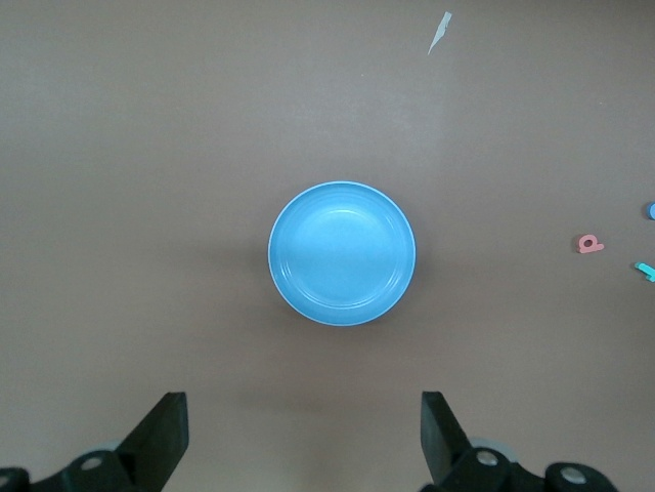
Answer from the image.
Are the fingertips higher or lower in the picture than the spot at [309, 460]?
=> higher
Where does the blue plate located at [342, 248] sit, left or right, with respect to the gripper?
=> right
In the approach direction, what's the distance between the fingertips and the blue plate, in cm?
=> 39.0
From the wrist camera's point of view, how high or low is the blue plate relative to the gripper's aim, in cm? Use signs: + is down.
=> -3.1
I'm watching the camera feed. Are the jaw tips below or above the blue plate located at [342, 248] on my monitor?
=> below
